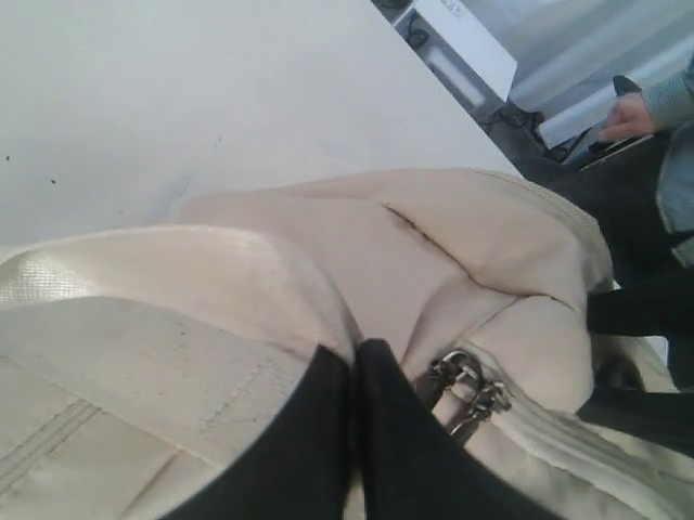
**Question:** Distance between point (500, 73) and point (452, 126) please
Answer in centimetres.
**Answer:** 168.3 centimetres

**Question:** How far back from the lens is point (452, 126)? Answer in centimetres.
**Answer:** 55.5 centimetres

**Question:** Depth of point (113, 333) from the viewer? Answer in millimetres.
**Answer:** 253 millimetres

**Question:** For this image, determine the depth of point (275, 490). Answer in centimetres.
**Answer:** 6.4 centimetres

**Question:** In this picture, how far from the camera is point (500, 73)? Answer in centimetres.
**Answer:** 207.9 centimetres

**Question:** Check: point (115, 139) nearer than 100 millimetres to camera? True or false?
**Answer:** False

